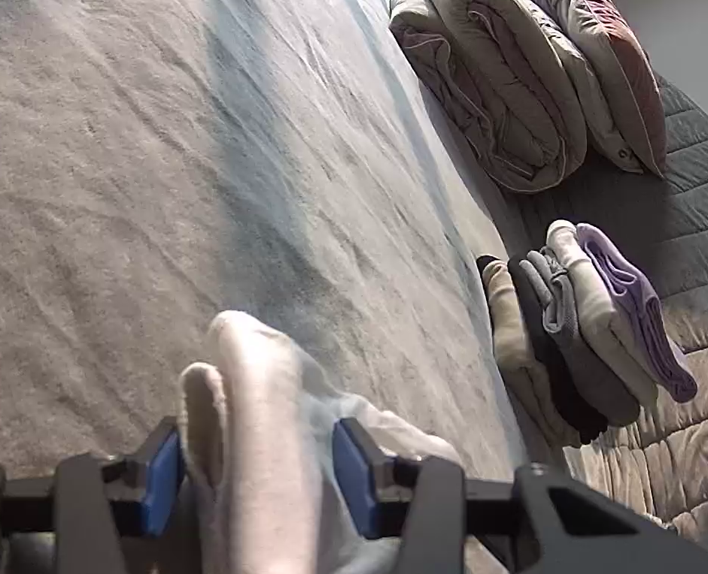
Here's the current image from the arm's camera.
z offset pixel (433, 31) from the cream-white fleecy garment seen at (266, 430) - 89.4 cm.
measured distance the cream-white fleecy garment seen at (266, 430) to the rolled duvet seen at (492, 70) - 108.3 cm.
distance camera to pixel (171, 329) - 16.3 cm.
